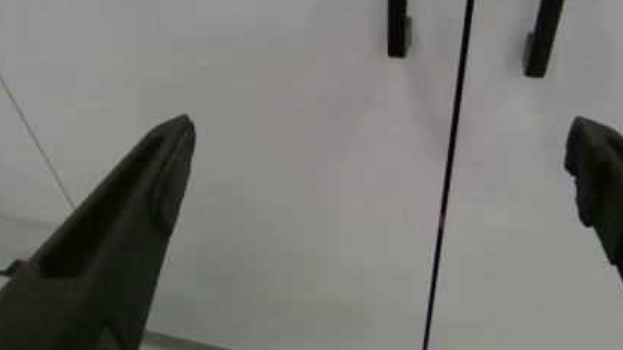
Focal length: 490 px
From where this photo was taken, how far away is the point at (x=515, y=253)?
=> Close to 39.2 centimeters.
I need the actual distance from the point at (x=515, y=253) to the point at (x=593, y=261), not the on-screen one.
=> About 5.8 centimeters, straight-line.
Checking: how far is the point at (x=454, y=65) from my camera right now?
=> 29.6 centimeters, roughly.
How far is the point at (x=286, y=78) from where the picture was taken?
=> Estimated at 34.4 centimeters.
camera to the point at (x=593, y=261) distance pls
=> About 37.1 centimeters.
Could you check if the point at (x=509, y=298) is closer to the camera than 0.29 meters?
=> nope
